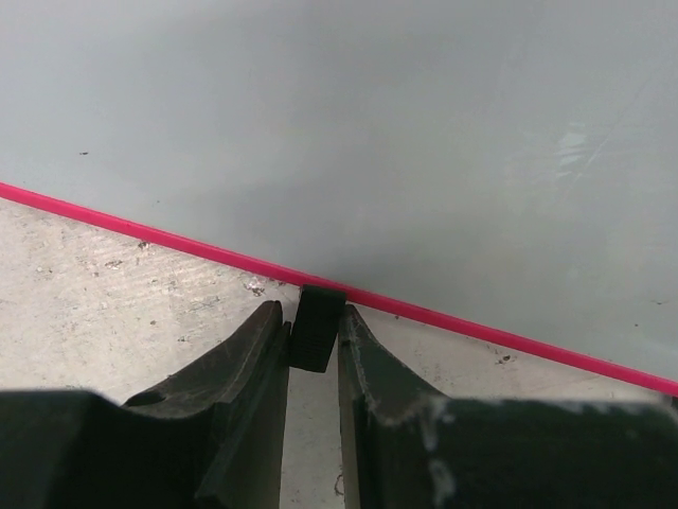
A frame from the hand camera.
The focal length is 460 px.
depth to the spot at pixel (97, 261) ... 16 cm
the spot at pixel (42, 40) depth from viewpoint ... 15 cm
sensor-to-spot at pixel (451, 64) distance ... 17 cm
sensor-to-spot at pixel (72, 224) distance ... 16 cm
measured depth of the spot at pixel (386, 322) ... 17 cm
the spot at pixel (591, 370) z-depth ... 17 cm
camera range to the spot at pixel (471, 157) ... 17 cm
